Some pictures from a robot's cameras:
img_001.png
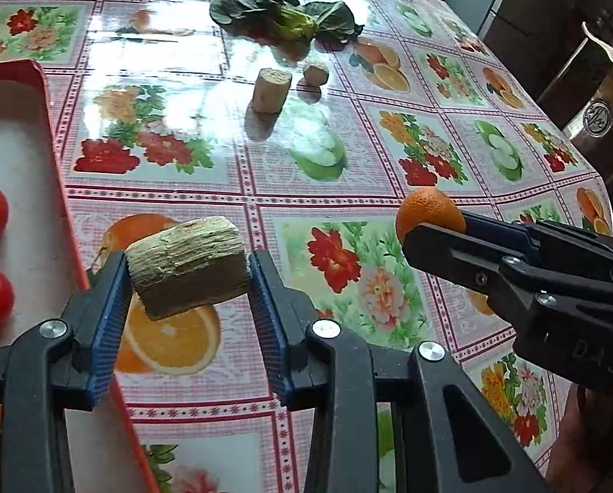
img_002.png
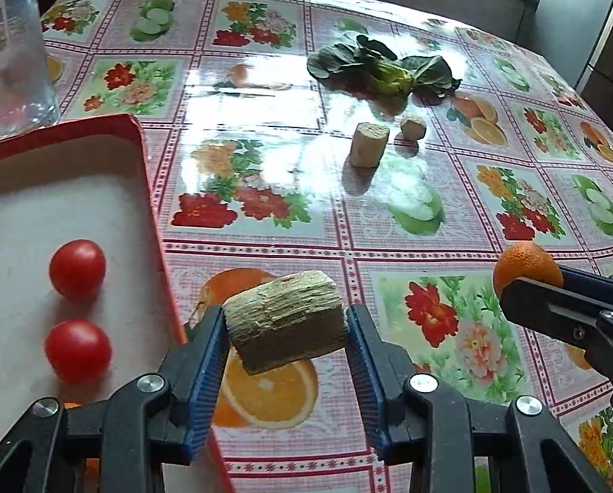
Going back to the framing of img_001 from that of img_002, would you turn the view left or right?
Right
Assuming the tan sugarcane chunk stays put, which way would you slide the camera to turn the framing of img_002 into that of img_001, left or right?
Right
